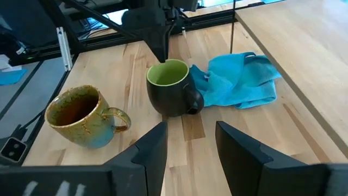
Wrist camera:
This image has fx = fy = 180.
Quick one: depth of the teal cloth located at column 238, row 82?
420 millimeters
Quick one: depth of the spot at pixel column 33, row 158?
389 millimeters
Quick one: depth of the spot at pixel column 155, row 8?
259 millimeters
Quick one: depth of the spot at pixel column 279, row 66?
258 millimeters
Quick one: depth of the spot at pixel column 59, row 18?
597 millimeters
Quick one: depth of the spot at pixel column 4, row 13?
2241 millimeters
